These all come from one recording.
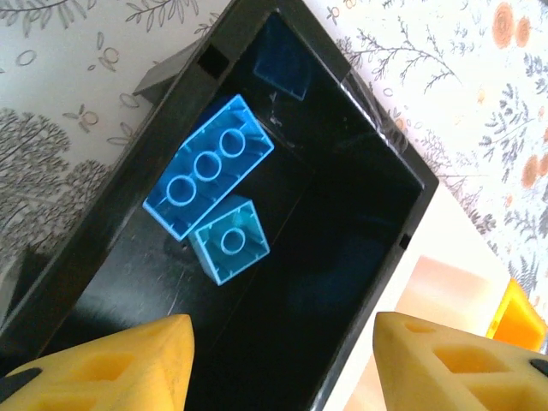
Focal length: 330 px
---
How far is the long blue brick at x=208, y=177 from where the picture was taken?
14.8cm
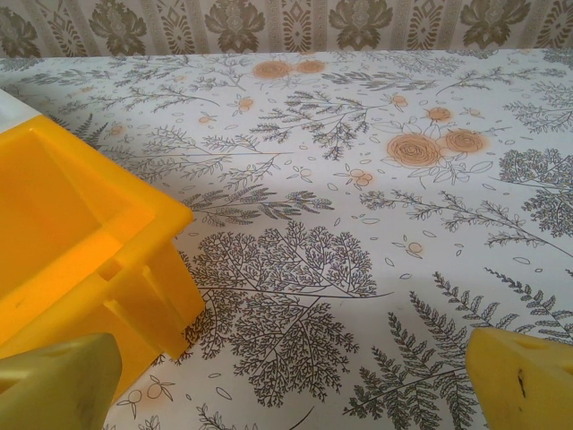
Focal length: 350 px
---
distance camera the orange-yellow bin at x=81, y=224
21.8cm
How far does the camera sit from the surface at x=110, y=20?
39.9cm
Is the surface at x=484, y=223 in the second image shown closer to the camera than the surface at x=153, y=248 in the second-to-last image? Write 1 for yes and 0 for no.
0
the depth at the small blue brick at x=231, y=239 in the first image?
16.5cm
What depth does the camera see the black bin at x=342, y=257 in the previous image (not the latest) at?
16.1cm
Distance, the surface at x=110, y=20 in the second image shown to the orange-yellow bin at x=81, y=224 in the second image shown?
30.3cm
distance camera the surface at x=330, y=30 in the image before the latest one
20.2cm
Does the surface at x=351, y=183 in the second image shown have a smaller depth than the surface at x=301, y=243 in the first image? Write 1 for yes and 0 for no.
0
